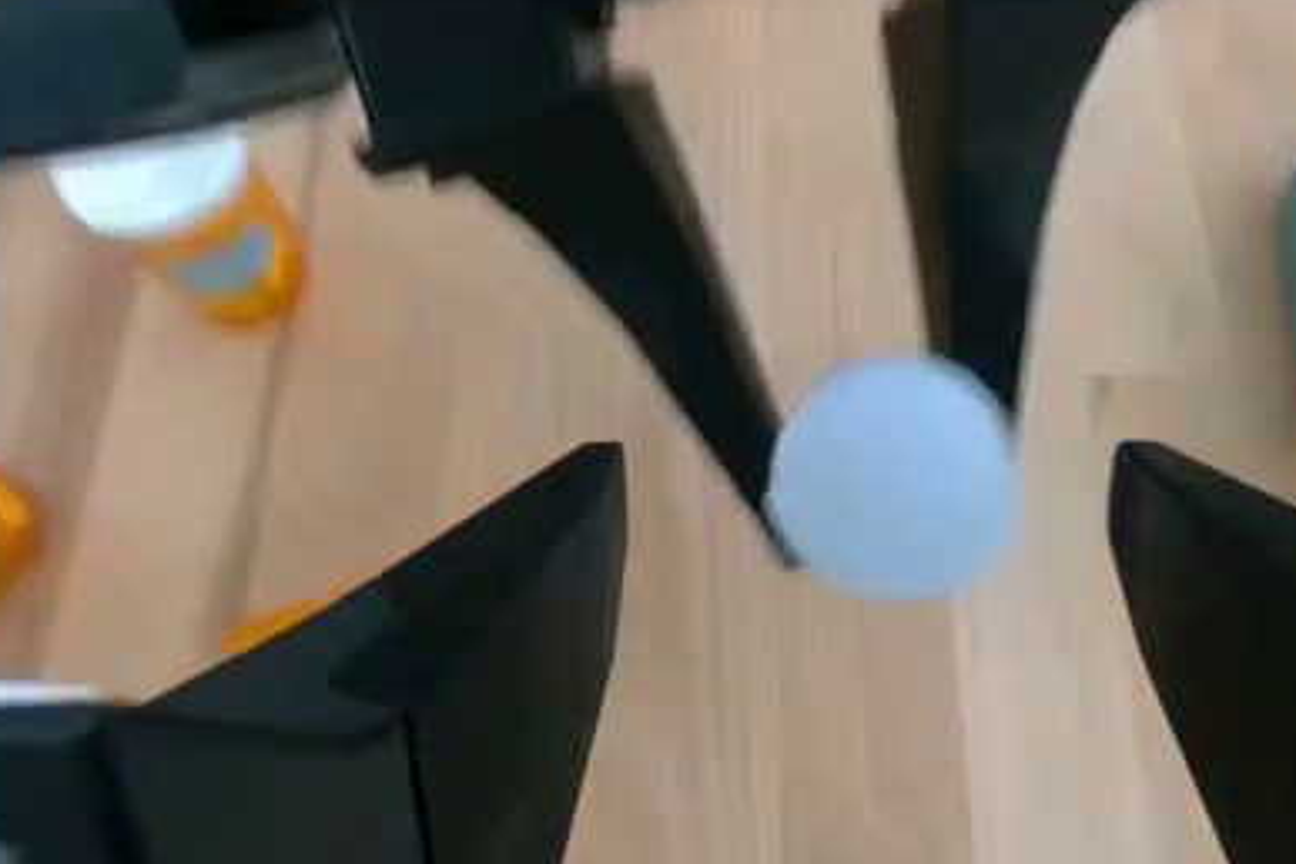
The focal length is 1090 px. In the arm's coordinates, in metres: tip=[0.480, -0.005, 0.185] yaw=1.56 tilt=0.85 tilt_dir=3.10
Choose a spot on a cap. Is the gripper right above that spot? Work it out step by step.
Cap: at (892, 477)
Going straight down, the gripper lands at: (858, 505)
Gap right in the picture ~ 0.004 m
Gap up in the picture ~ 0.003 m
Picture right, in the arm's axes = (cos(yaw), sin(yaw)) = (cos(1.56), sin(1.56)) = (0.011, 1.000)
Picture up, in the arm's axes = (-sin(yaw), cos(yaw)) = (-1.000, 0.011)
Move = gap right * picture right + gap up * picture up = 0.004 * (0.011, 1.000) + 0.003 * (-1.000, 0.011) = (-0.003, 0.004) m
Goal = tip + move = (0.480, -0.005) + (-0.003, 0.004) = (0.477, -0.001) m
Distance to move = sqrt((-0.003)**2 + 0.004**2) = 0.005 m
Lined up (within 0.02 m)? 0.005 < 0.02, so yes
